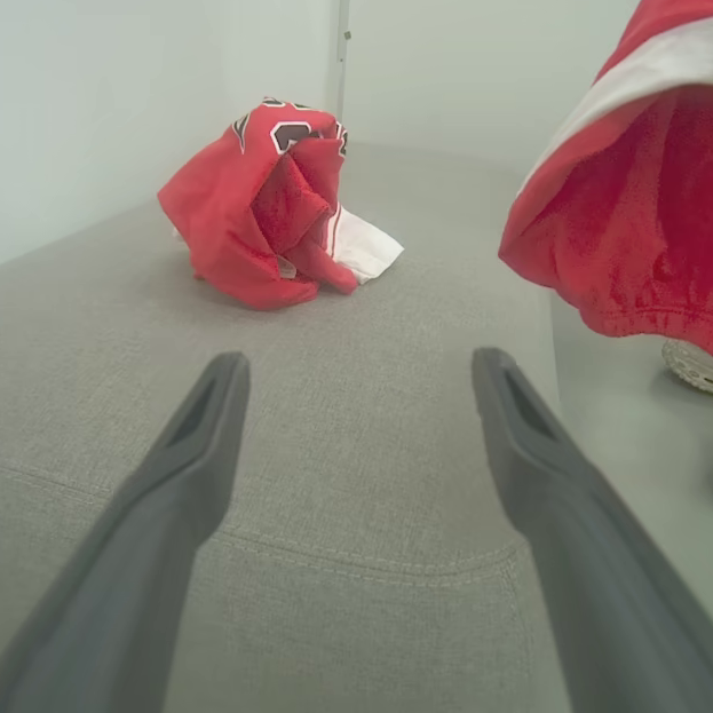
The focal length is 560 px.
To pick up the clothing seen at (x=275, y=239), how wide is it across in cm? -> 12.5
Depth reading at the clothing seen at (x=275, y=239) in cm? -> 41.7
